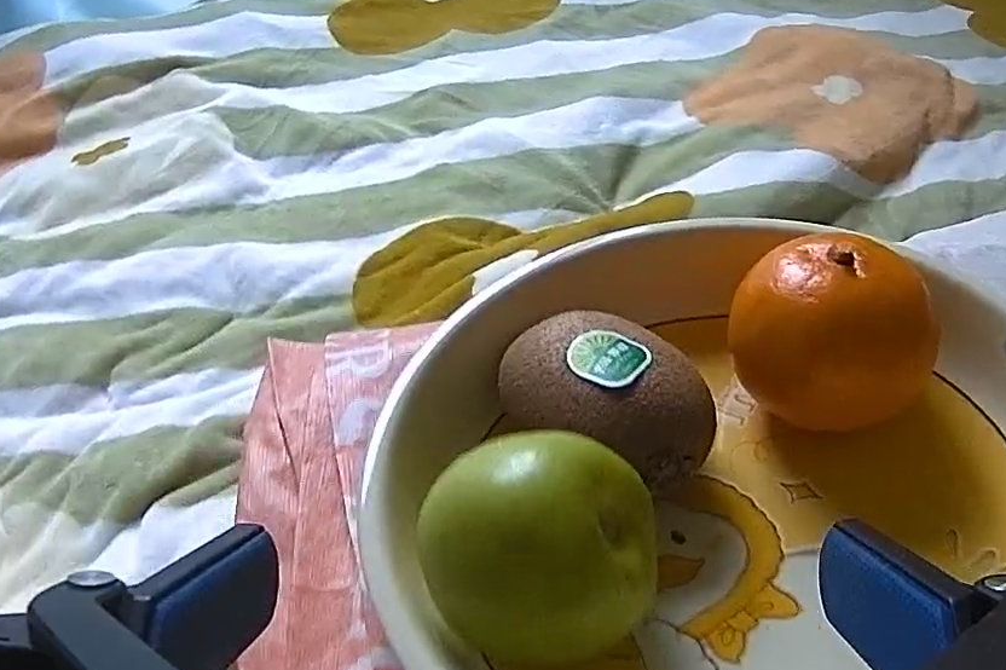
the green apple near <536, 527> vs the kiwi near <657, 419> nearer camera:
The green apple.
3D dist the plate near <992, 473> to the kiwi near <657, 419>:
10.2 cm.
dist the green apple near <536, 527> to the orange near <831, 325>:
9.9 cm.
